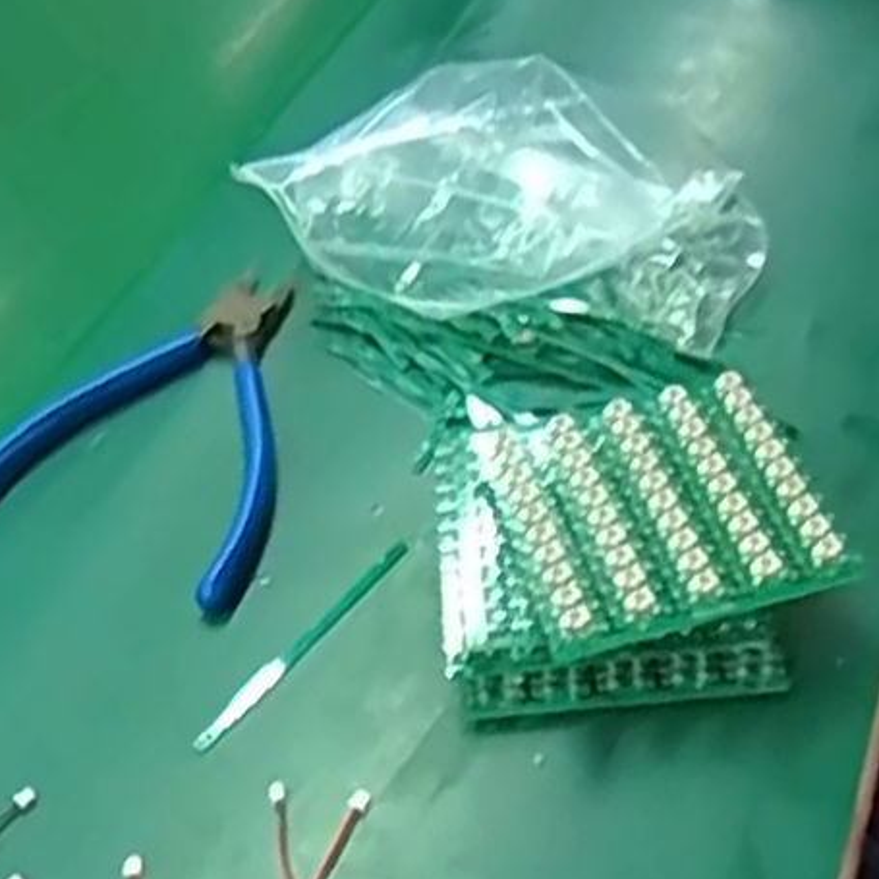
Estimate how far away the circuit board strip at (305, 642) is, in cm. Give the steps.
Edge pixels: (194, 750), (403, 541)
True size ≈ 8.6 cm
Apparent size = sqrt((403 - 194)^2 + (750 - 541)^2) = 296 px
Focal length ≈ 1360 px
Depth = focal length * true size / apparent size = 1360 * 8.6 / 296 = 39.5 cm
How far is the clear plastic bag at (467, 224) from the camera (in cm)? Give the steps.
Edge pixels: (232, 167), (766, 244)
True size ≈ 19.2 cm
Apparent size = sqrt((766 - 232)^2 + (244 - 167)^2) = 540 px
Depth = focal length * true size / apparent size = 1360 * 19.2 / 540 = 48.4 cm
